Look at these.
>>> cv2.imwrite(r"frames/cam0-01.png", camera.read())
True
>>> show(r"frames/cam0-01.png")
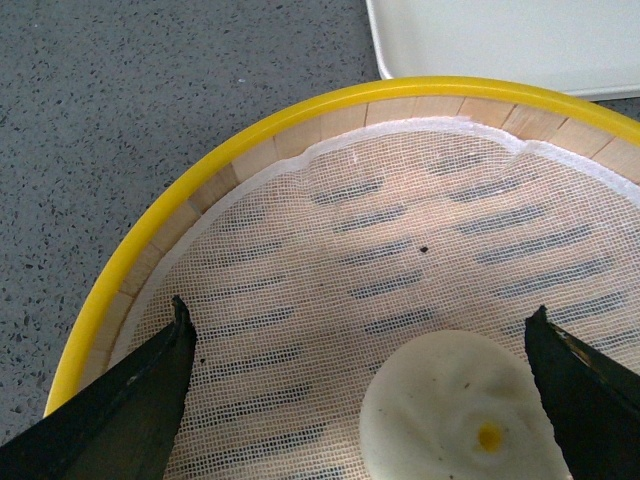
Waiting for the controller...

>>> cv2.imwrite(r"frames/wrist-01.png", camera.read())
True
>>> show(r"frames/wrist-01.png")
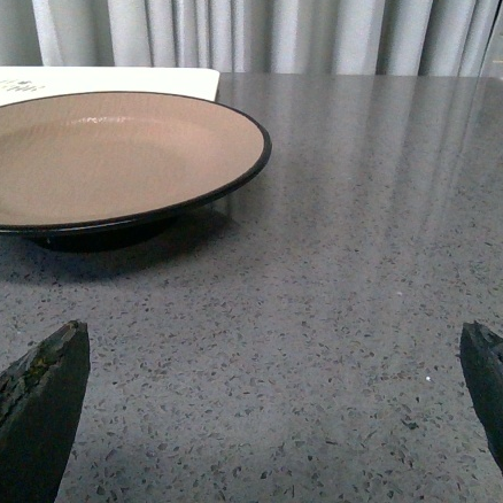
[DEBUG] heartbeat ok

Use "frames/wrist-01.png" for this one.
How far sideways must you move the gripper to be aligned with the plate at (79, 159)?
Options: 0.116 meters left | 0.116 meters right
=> 0.116 meters left
